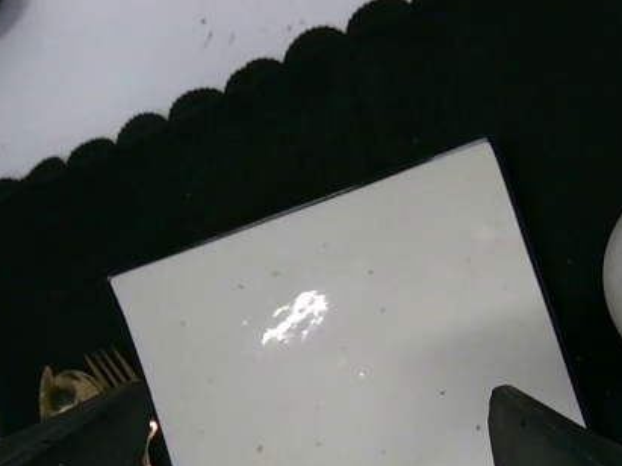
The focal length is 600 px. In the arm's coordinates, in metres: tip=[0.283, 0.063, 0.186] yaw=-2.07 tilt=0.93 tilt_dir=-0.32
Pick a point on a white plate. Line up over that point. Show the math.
White plate: at (327, 348)
Where the gripper would land: (401, 372)
Gap right in the image ≈ -0.038 m
Gap up in the image ≈ 0.012 m
Image right, in the arm's axes = (cos(yaw), sin(yaw)) = (cos(-2.07), sin(-2.07)) = (-0.479, -0.878)
Image up, in the arm's axes = (-sin(yaw), cos(yaw)) = (0.878, -0.479)
Move = gap right × image right + gap up × image up = -0.038 × (-0.479, -0.878) + 0.012 × (0.878, -0.479) = (0.029, 0.028) m
New position = tip + move = (0.283, 0.063) + (0.029, 0.028) = (0.312, 0.091) m
Length of the move = √(0.029² + 0.028²) = 0.040 m
Lined up already (within 0.02 m)? 0.040 ≥ 0.02, so no
